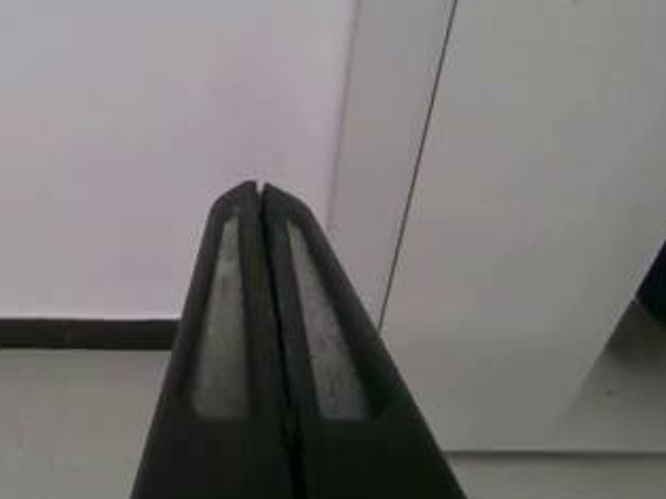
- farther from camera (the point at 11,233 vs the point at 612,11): The point at 11,233.
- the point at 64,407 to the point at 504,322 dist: 22.2 in.
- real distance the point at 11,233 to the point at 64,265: 3.1 in.
